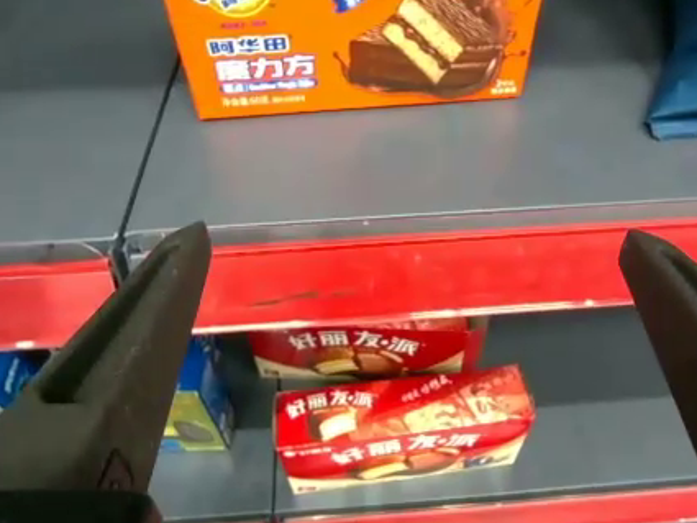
Which of pixel (327, 382) and pixel (614, 109) is the camera farther from?
Answer: pixel (327, 382)
Which of the orange box near (350, 30) and pixel (645, 281) is the camera farther from?
Answer: the orange box near (350, 30)
Which of pixel (263, 40) and pixel (241, 486) is the camera farther from?
Answer: pixel (241, 486)
Range to pixel (28, 220)? Measure in m. No need to be exact.
Answer: around 0.25 m
Estimate the real-world distance between pixel (614, 109) and pixel (241, 486). Measure in m. No need to be exact.
Answer: around 0.53 m
Estimate the true distance between the orange box near (350, 30) and pixel (28, 220). Measure in m. No need to be exact.
Answer: around 0.18 m
